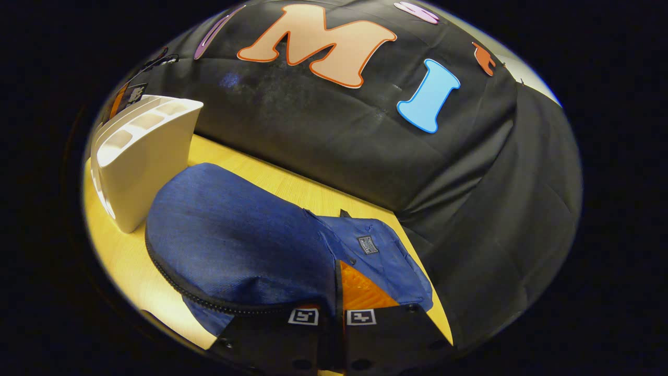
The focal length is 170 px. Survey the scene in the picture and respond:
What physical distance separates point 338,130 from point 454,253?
2.841 feet

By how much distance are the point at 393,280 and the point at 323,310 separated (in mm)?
207

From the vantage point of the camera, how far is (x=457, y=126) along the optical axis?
44.2cm

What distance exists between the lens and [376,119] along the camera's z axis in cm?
42.8

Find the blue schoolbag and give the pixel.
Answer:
(235, 246)

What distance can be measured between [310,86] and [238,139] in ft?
0.897

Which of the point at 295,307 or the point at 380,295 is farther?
the point at 380,295

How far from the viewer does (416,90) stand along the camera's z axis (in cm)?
37.5

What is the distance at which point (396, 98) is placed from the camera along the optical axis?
0.392 metres

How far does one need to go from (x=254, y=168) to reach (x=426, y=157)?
21.67 inches

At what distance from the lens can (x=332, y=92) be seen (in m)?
0.374

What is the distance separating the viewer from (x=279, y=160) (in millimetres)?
479

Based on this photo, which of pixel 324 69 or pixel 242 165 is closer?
pixel 324 69

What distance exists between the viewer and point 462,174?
1.844 ft

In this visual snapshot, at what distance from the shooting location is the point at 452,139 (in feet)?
1.550

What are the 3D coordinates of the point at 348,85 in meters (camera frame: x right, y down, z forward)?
(0.037, -0.327, 0.365)

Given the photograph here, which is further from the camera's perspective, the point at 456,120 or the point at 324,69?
the point at 456,120

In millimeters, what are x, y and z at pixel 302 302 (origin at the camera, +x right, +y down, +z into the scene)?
(-21, 79, 84)
